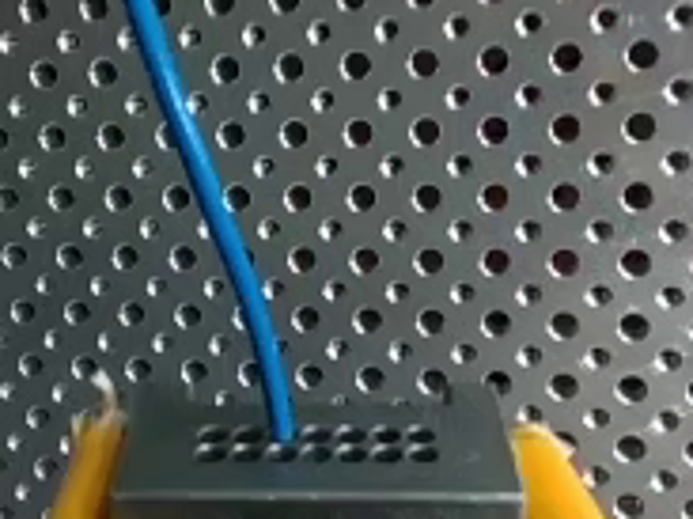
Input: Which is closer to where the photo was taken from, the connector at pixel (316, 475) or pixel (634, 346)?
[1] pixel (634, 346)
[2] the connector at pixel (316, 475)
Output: [2]
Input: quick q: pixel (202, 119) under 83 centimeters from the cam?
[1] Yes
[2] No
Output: [1]
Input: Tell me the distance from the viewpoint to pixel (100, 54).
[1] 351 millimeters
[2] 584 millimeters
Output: [1]
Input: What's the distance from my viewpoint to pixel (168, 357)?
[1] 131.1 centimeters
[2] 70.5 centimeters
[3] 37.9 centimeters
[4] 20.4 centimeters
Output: [3]
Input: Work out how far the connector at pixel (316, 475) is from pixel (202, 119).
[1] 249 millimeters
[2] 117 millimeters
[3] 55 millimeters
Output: [1]
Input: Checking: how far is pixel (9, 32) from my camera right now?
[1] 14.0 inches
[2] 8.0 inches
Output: [1]
